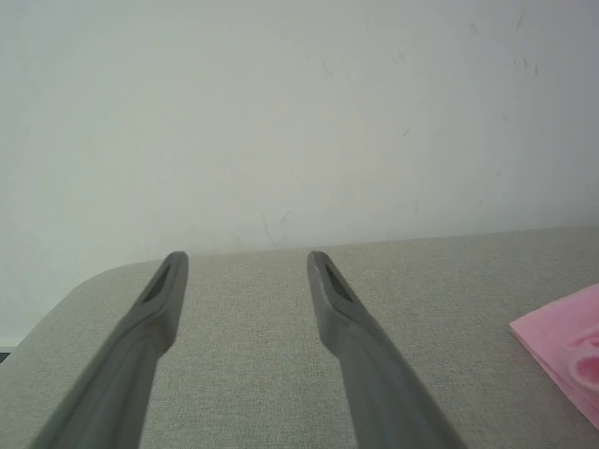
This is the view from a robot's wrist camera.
Input: Tell me how far it is between the surface at (19, 298) and the surface at (348, 160). A rough figure will do.
Output: 81 cm.
Input: Which of the surface at (216, 433) and the surface at (19, 298) is at the greater distance from the camera?
Output: The surface at (19, 298).
Input: the depth at the surface at (550, 423)? A rough figure will do.
Output: 19 cm.
Input: Which is nearer in depth, the surface at (348, 160) or the surface at (591, 353)?
Output: The surface at (591, 353).
Input: For this image, determine the depth of the surface at (433, 382). A rough figure will do.
Output: 22 cm.
